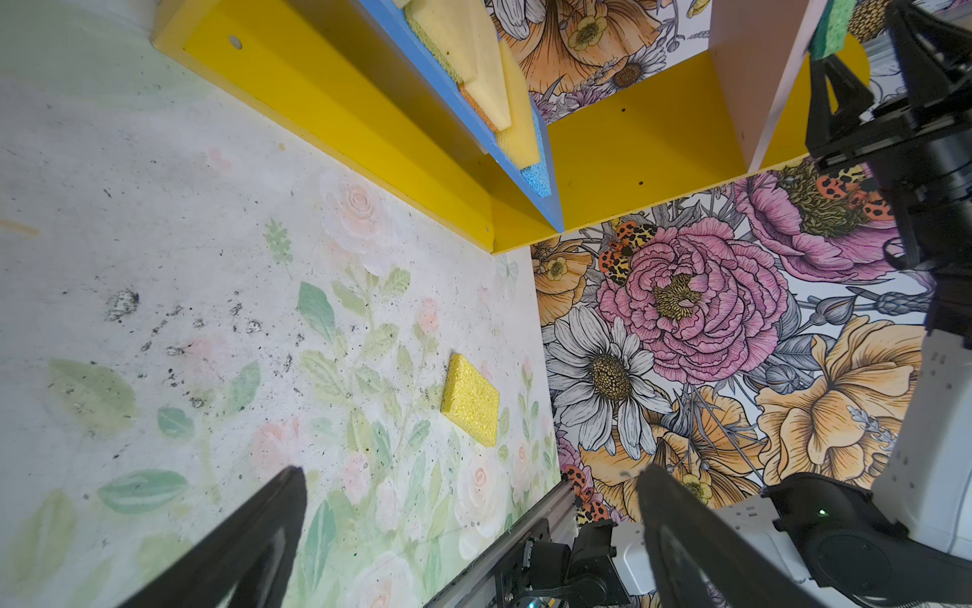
**Question:** Sorting objects by depth in ascending order, with depth measured from the camera, which comes last, the green sponge located at 832,30 or the yellow sponge located at 471,397? Answer in JSON.
**Answer:** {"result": "the yellow sponge"}

**Question:** Suppose a depth sensor's output is colored so far things are bright and near things are dark. Which of the green sponge located at 832,30 or the yellow sponge located at 471,397 shows up brighter? Answer in JSON.
**Answer:** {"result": "the yellow sponge"}

**Question:** Which side border of the image, left or right, has less space between it and the green sponge located at 832,30? Answer in JSON.
**Answer:** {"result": "right"}

**Question:** Which side of the photo, bottom or top, should a crop start from so that the green sponge located at 832,30 disappears before the yellow sponge located at 471,397? Answer in JSON.
**Answer:** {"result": "top"}

**Question:** After a horizontal flip of the picture, which one should I tell a viewer is the leftmost, the yellow sponge located at 471,397 or the green sponge located at 832,30? Answer in JSON.
**Answer:** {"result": "the green sponge"}

